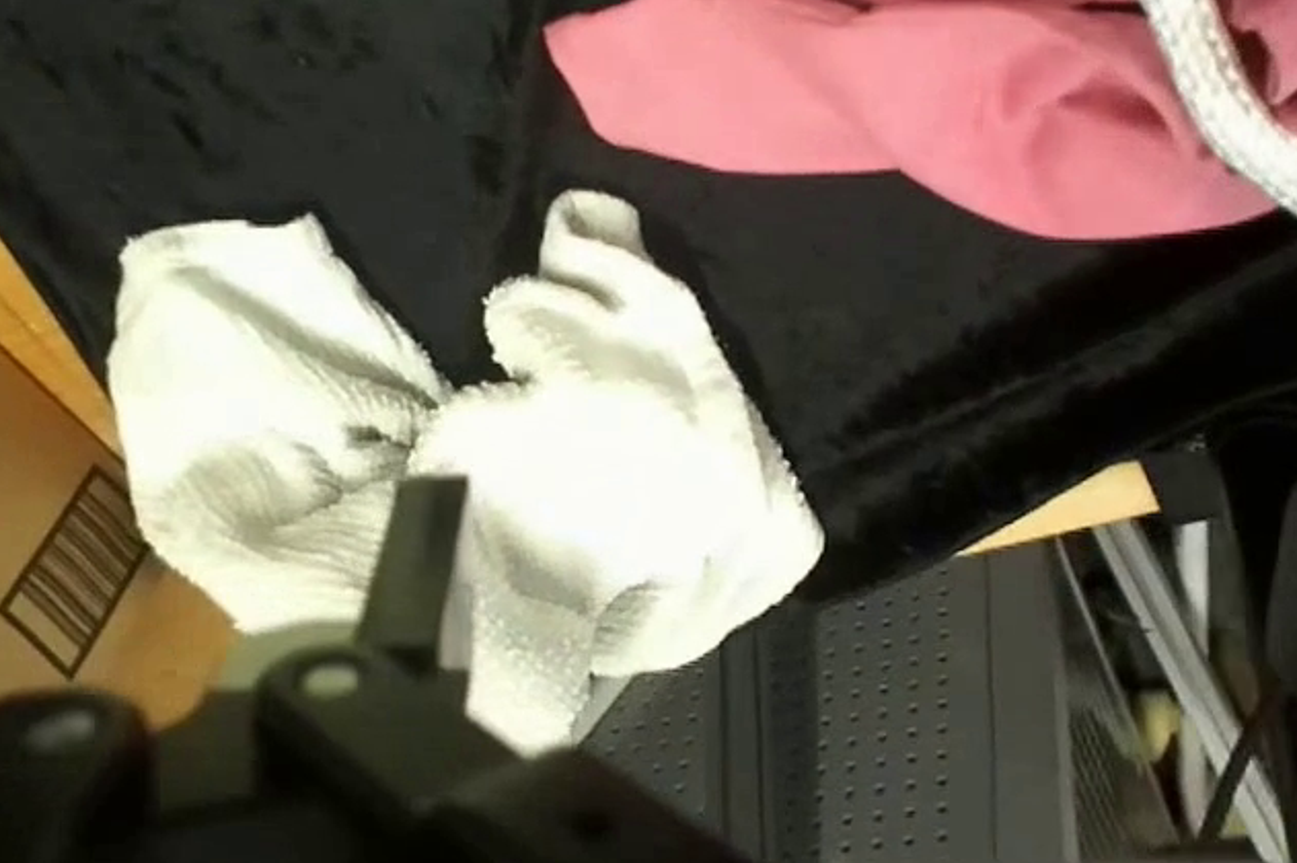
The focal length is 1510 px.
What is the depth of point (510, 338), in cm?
46.2
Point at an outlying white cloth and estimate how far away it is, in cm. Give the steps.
Pixel: (638, 524)
Opposite edges: (307, 218), (582, 704)
Size in the image = sqrt((582 - 307)^2 + (704 - 218)^2) = 558 px
Physical size: about 17.8 cm
Distance = focal length * physical size / size in the image = 1510 * 17.8 / 558 = 48.2 cm
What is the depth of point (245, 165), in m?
0.486
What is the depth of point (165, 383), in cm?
50.6
